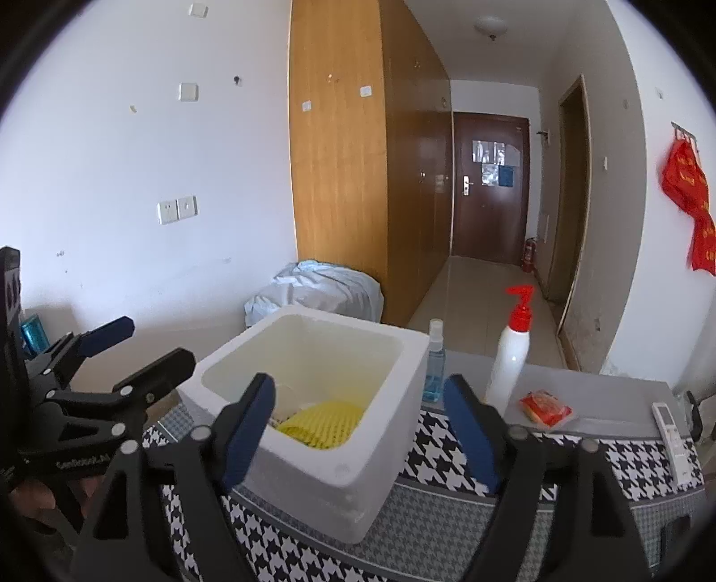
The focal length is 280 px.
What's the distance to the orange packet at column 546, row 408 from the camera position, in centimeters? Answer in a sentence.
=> The orange packet at column 546, row 408 is at a depth of 30.9 cm.
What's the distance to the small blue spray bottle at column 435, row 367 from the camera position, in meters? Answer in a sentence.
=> The camera sees the small blue spray bottle at column 435, row 367 at a depth of 0.366 m.
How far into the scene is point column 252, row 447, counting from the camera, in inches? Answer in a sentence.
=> In this image, the depth of point column 252, row 447 is roughly 3.2 in.
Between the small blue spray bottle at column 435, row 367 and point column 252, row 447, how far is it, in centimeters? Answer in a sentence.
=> The straight-line distance between point column 252, row 447 and the small blue spray bottle at column 435, row 367 is 32.2 cm.
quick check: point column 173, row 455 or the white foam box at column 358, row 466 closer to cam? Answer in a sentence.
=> Comparing point column 173, row 455 with the white foam box at column 358, row 466, the nearer to the camera is point column 173, row 455.
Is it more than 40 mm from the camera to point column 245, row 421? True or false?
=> true
